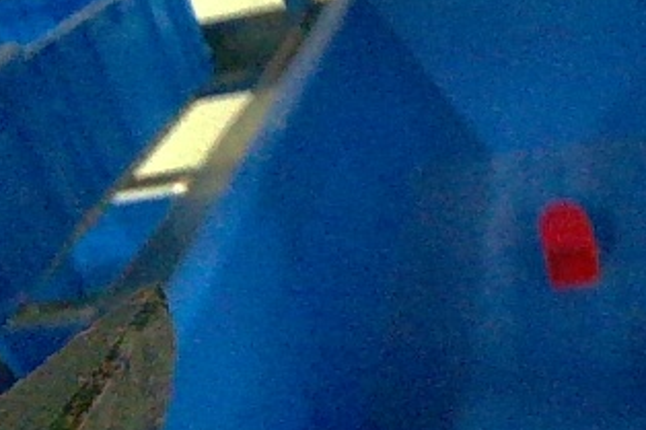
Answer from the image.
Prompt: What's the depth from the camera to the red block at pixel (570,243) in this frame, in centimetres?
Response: From the viewpoint of this photo, the red block at pixel (570,243) is 52.2 centimetres away.

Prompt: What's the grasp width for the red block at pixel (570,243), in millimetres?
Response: The span of the red block at pixel (570,243) from edge to edge is 32 millimetres.

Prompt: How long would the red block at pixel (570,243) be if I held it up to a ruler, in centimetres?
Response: The estimate for the length of the red block at pixel (570,243) is 5.8 centimetres.

